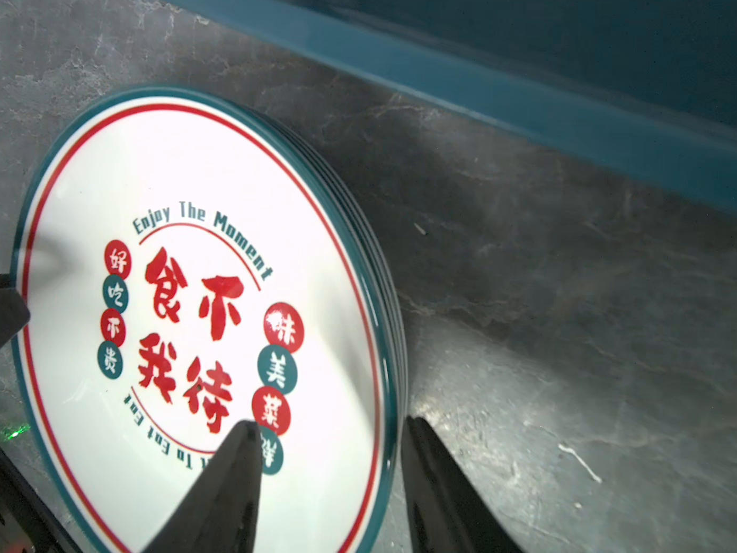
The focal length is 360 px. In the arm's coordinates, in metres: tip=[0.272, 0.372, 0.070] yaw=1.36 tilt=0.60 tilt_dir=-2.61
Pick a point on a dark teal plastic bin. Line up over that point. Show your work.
Dark teal plastic bin: at (649, 43)
Where the gripper would land: (352, 397)
Gap right in the image ≈ 0.082 m
Gap up in the image ≈ 0.101 m
Image right, in the arm's axes = (cos(yaw), sin(yaw)) = (cos(1.36), sin(1.36)) = (0.209, 0.978)
Image up, in the arm's axes = (-sin(yaw), cos(yaw)) = (-0.978, 0.209)
Move = gap right × image right + gap up × image up = 0.082 × (0.209, 0.978) + 0.101 × (-0.978, 0.209) = (-0.082, 0.101) m
Target = tip + move = (0.272, 0.372) + (-0.082, 0.101) = (0.190, 0.473) m
Distance to move = √((-0.082)² + 0.101²) = 0.130 m
Lined up to begin with (within 0.02 m)? 0.130 ≥ 0.02, so no
